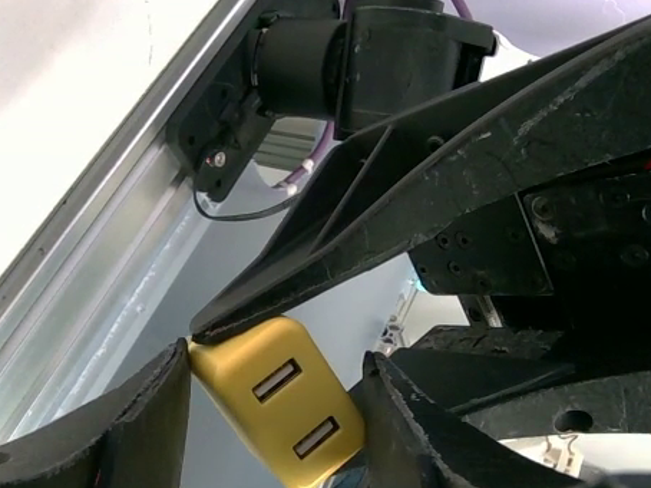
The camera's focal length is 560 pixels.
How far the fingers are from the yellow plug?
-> 1.6 centimetres
